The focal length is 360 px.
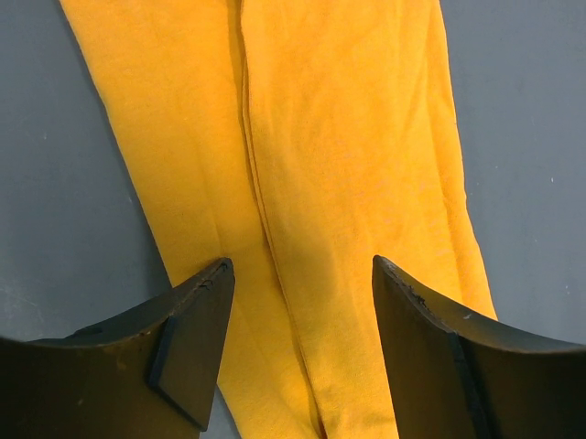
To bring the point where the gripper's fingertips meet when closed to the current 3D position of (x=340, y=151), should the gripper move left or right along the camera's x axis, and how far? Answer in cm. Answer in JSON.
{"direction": "right", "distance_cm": 2.0}

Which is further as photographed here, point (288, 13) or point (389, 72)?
point (389, 72)

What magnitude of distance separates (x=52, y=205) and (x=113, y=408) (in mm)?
94

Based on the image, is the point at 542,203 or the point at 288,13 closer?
the point at 288,13

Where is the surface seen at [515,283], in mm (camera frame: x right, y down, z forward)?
(152, 44, 247)

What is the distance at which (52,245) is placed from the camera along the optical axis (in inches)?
5.00

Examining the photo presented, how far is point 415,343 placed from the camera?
0.300 ft

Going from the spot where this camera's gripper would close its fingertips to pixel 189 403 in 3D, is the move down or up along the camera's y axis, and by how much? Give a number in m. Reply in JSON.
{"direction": "down", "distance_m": 0.030}

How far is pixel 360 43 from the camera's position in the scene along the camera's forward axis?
0.180 meters

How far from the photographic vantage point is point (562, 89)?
0.283 meters

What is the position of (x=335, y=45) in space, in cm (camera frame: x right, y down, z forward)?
(1.9, -8.6, 17.5)

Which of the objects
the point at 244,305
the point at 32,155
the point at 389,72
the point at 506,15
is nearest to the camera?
the point at 32,155

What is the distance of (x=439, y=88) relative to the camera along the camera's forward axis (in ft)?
0.649

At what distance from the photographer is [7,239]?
0.398ft

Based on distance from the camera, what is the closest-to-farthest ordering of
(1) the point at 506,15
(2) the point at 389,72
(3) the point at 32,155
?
1. (3) the point at 32,155
2. (2) the point at 389,72
3. (1) the point at 506,15

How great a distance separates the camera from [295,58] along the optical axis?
16.6cm

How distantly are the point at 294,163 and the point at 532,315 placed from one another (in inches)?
8.47

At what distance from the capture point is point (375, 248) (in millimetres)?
182

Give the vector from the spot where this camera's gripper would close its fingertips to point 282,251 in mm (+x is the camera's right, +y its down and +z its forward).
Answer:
(-8, -5, 10)

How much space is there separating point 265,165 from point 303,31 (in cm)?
6.8

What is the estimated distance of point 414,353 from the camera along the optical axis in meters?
0.092

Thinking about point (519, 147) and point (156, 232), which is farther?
point (519, 147)

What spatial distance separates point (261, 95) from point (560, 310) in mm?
274

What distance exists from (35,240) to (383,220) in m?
0.148

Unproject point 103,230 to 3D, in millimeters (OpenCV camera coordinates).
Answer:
(-74, 4, 134)

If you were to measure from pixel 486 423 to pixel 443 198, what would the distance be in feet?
0.510

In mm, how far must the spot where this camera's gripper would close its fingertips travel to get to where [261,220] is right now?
26
